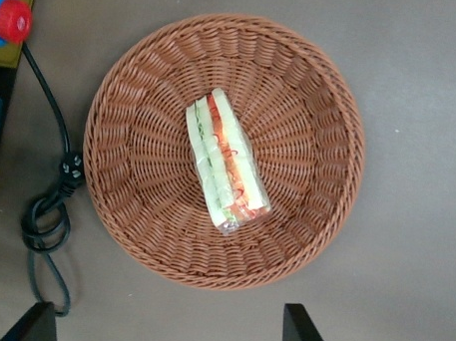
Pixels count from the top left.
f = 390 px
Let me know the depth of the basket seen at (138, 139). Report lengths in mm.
About 447 millimeters

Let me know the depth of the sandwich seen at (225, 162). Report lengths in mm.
About 362 millimeters

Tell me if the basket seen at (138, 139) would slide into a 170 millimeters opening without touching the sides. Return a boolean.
False

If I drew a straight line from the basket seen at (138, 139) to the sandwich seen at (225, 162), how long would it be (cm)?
About 13.1 centimeters

